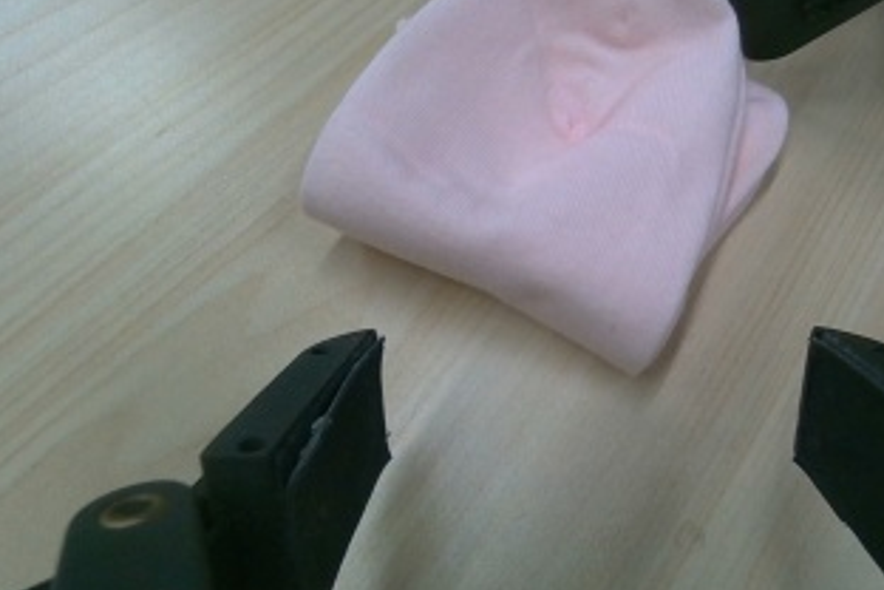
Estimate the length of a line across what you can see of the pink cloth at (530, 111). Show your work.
Actual size: about 8.6 cm
Opposite edges: (391, 43), (737, 213)
Apparent size = sqrt((737 - 391)^2 + (213 - 43)^2) = 386 px
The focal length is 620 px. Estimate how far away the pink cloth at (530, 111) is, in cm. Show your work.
Distance = focal length * actual size / apparent size = 620 * 8.6 / 386 = 13.8 cm
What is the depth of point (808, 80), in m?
0.177
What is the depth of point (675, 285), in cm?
12.1
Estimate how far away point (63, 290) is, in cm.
13.8
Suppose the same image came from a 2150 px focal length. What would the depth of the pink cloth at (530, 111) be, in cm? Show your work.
Distance = focal length * actual size / apparent size = 2150 * 8.6 / 386 = 47.9 cm
